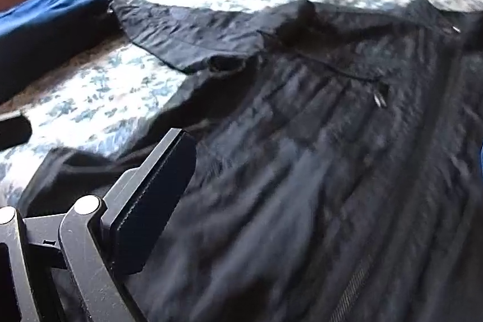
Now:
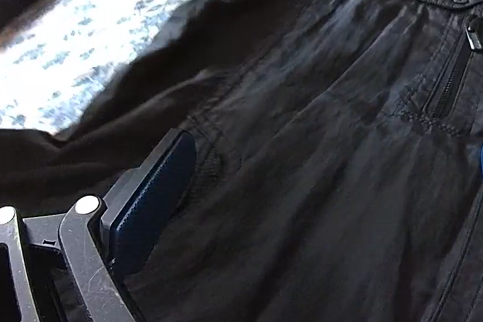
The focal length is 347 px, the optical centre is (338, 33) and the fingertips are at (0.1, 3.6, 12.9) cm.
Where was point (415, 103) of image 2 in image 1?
[337, 137]
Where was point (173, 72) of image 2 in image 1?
[185, 121]
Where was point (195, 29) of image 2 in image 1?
[199, 95]
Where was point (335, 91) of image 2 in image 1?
[286, 130]
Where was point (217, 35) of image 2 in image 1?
[212, 98]
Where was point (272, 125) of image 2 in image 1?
[249, 148]
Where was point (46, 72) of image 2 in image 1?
[79, 124]
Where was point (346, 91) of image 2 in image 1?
[293, 130]
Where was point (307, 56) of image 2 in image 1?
[268, 111]
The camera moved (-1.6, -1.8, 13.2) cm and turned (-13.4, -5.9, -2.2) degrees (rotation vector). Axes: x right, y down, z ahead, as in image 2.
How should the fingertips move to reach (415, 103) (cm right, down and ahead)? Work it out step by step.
In image 1: (337, 137)
Lens distortion: small
With the camera's turn undone = (337, 137) rotated by (13.4, 5.9, 2.2) degrees = (370, 54)
Shift in y = 54 - 103 = -49 px
Pixels from centre = 54 - 33 = 21 px
Depth = (focal length * move down - pixels from centre * move ahead) / shift = (347 * (-1.8) - 21 * 13.2) / (-49) = (-624.6 - 277.2) / (-49) = -901.8 / (-49) = 18.4 cm
Right of the camera = (x - centre x) * depth / focal length = (415 - 338) * 18.4 / 347 = 4.1 cm
Down from the camera = (y - centre y) * depth / focal length = (103 - 33) * 18.4 / 347 = 3.7 cm
From the fingertips = (right, down, depth) - fingertips = (4.1, 3.7, 18.4) - (0.1, 3.6, 12.9) = (4.0, 0.1, 5.5) cm
Would the fingertips close on that exact spot? no
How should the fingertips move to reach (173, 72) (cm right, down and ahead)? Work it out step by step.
In image 1: (185, 121)
Lens distortion: too large to triangulate
Depth by eye ~ 19.0 cm
Right of the camera ~ -9.9 cm
Down from the camera ~ 2.4 cm
From the fingertips = (right, down, depth) - fingertips = (-9.9, 2.4, 19.0) - (0.1, 3.6, 12.9) = (-10.0, -1.2, 6.1) cm
Would the fingertips close on that exact spot? no
